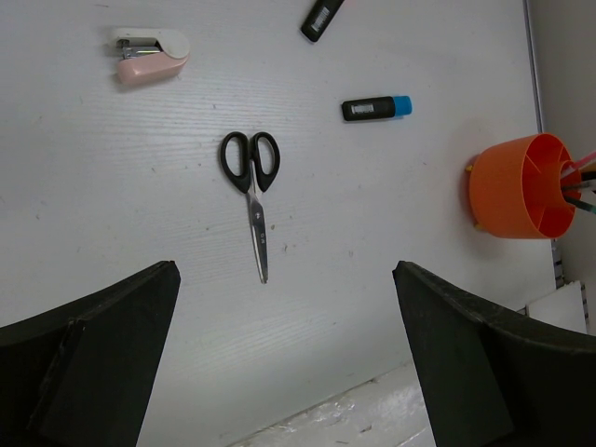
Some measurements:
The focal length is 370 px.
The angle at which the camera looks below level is 60°.
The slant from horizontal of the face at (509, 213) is 87°.
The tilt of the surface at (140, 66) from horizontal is 7°.
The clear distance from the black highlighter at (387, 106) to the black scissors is 11 centimetres.
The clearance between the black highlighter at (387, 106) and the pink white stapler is 18 centimetres.
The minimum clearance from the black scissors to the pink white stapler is 7 centimetres.
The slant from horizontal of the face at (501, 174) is 86°.
